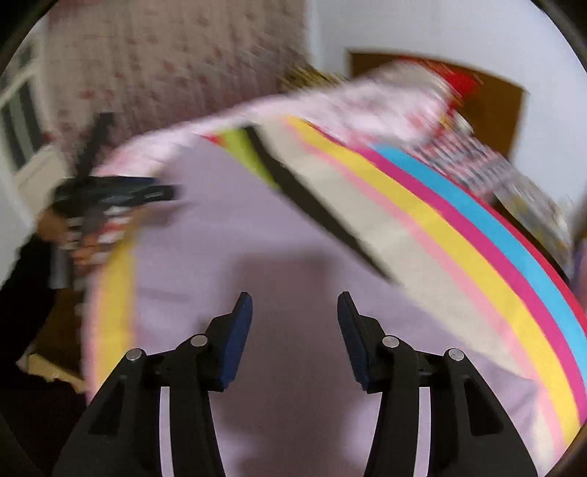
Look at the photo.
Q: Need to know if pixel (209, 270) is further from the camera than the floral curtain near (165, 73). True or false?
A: False
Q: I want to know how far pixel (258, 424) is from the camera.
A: 117mm
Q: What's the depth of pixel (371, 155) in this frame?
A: 373mm
